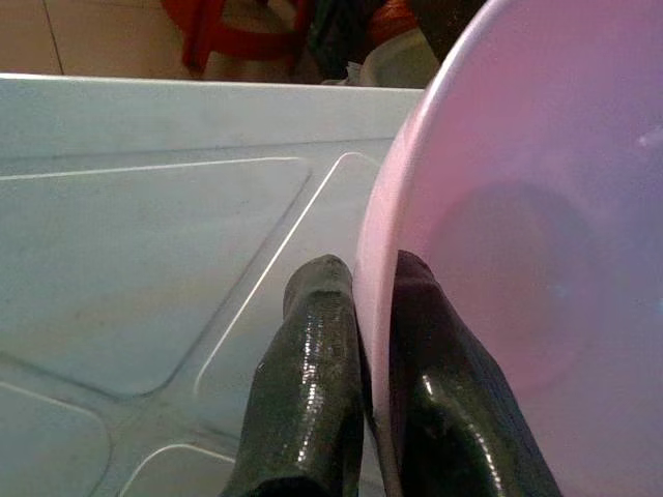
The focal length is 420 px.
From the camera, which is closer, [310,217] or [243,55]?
[310,217]

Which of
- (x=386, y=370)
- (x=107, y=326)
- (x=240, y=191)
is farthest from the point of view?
(x=240, y=191)

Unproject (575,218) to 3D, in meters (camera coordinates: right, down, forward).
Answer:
(0.080, -0.008, 0.136)

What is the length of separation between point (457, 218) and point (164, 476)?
99 millimetres

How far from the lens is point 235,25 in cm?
92.9

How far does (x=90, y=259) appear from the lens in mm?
101

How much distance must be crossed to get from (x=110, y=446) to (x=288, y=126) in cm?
10.1

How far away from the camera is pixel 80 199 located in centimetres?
10.5

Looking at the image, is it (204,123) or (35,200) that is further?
(204,123)

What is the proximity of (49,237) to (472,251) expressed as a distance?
11.3 cm

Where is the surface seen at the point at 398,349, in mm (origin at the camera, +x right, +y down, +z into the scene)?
(10, 16, 64)

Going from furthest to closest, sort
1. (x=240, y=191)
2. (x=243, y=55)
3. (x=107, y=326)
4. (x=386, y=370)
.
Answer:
(x=243, y=55)
(x=240, y=191)
(x=107, y=326)
(x=386, y=370)

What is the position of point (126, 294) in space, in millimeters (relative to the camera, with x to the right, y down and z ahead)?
(-49, 12, 101)

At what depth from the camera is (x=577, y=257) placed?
13.9 cm

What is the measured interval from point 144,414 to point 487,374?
0.240 ft

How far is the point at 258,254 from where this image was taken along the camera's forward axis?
11.7 cm

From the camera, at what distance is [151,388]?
0.094 m

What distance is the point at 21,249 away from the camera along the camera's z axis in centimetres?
9.6

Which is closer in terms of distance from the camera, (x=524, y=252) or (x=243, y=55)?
(x=524, y=252)

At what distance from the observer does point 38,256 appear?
9.7cm

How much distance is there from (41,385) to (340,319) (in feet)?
0.222

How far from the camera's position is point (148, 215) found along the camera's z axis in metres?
0.111

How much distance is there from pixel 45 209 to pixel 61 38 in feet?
3.077
